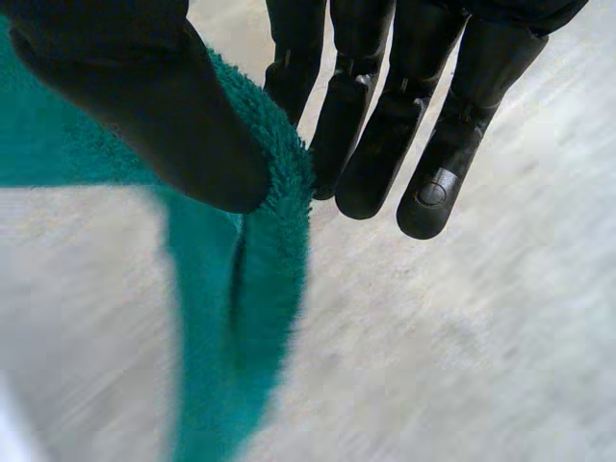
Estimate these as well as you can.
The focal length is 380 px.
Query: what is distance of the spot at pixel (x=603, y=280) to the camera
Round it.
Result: The depth is 0.58 metres.
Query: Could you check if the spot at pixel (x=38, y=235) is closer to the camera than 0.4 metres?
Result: no
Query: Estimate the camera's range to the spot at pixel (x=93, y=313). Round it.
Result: About 0.60 metres.
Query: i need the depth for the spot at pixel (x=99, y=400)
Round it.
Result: It's roughly 0.55 metres from the lens.
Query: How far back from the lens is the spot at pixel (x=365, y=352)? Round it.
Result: That's 0.56 metres.
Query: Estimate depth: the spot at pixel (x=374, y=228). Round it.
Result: The spot at pixel (x=374, y=228) sits about 0.63 metres away.
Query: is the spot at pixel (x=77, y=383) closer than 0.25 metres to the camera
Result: no
